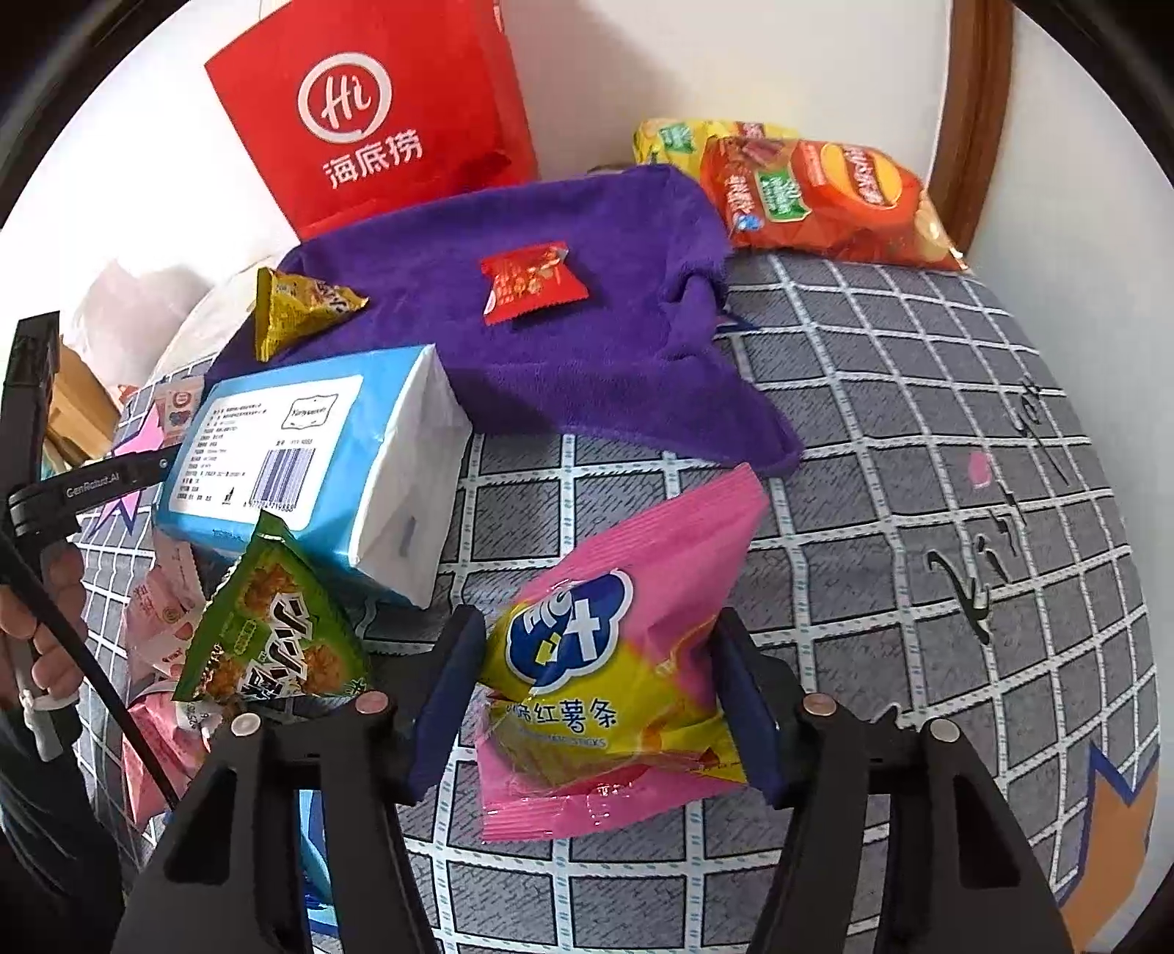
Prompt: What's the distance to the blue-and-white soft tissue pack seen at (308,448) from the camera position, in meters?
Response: approx. 0.138 meters

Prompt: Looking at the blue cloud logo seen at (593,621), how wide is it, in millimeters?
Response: approx. 20 millimeters

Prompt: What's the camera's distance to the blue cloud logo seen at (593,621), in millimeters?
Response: approx. 96 millimeters

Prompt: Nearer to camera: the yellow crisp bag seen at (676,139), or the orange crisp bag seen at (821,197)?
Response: the orange crisp bag

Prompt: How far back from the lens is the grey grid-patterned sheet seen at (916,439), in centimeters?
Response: approx. 17.2 centimeters

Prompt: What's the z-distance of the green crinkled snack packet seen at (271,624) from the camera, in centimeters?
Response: approx. 10.9 centimeters

